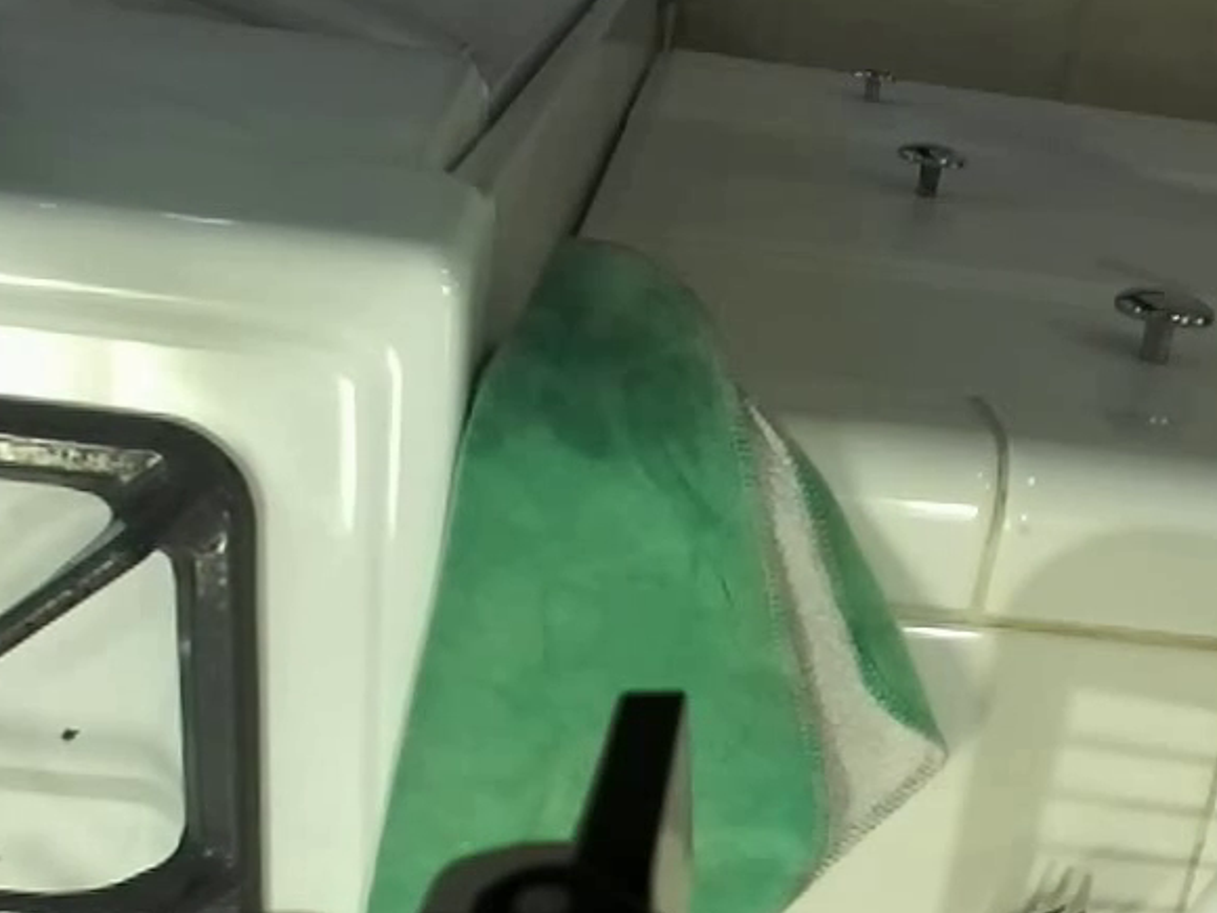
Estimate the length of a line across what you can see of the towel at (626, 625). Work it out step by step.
Real span: about 11.2 cm
Opposite edges: (439, 586), (917, 686)
Span in the image = sqrt((917 - 439)^2 + (686 - 586)^2) = 488 px
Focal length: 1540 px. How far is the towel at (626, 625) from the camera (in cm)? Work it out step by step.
Distance = focal length * real span / span in the image = 1540 * 11.2 / 488 = 35.3 cm
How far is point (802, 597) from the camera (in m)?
0.359
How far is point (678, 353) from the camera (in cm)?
33.7
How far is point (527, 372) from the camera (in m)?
0.339
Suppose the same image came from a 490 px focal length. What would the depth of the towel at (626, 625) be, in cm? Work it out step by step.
Distance = focal length * real span / span in the image = 490 * 11.2 / 488 = 11.2 cm
